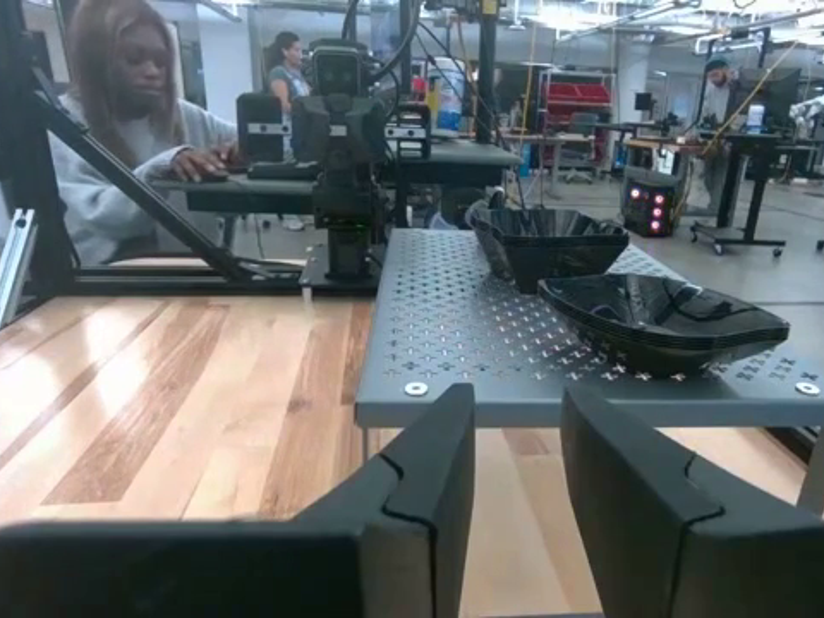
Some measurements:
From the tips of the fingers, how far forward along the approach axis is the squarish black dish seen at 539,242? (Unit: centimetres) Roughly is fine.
About 23 centimetres, forward only.
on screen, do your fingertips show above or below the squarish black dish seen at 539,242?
The fingertips appear below the squarish black dish seen at 539,242 in the image.
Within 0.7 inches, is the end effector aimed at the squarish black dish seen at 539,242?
no
